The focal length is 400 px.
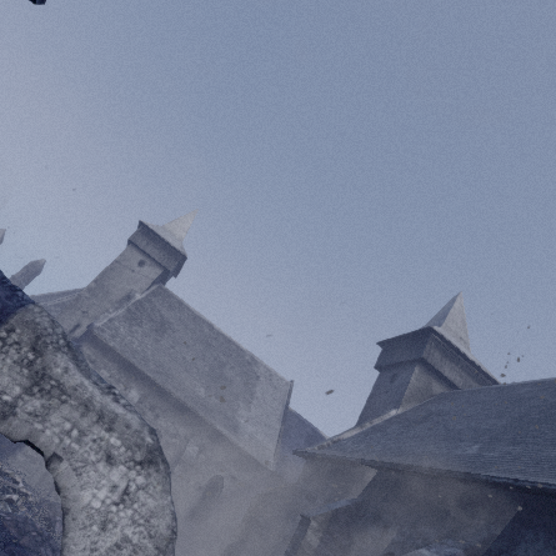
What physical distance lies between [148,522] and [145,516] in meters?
0.08

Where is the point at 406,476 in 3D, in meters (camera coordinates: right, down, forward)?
(3.43, 5.29, 11.69)

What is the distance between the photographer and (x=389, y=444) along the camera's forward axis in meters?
14.5

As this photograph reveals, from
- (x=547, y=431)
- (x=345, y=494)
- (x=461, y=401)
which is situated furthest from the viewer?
(x=461, y=401)

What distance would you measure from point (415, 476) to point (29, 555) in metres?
10.5

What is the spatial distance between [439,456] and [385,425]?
5.99 meters

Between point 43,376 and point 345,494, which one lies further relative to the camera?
point 345,494

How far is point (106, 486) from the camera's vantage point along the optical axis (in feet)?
17.6

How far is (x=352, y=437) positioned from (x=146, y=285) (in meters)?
17.0

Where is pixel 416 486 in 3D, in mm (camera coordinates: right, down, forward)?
(3510, 5280, 11146)

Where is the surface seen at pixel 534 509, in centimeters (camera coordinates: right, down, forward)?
(473, 424, 826)

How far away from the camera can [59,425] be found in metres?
5.44

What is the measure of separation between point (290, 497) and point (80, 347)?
13.9 metres

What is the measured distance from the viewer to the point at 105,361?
896 inches

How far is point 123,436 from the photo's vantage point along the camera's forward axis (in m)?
5.64

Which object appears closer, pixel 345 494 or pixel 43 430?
pixel 43 430

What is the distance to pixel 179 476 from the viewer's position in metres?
21.5

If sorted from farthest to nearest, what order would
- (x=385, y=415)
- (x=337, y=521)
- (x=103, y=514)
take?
(x=385, y=415)
(x=337, y=521)
(x=103, y=514)

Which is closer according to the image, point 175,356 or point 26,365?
point 26,365

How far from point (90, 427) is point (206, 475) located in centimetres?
1957

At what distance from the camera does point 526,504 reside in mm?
8437

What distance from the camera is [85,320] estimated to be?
994 inches

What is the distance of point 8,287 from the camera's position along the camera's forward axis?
5.99 m
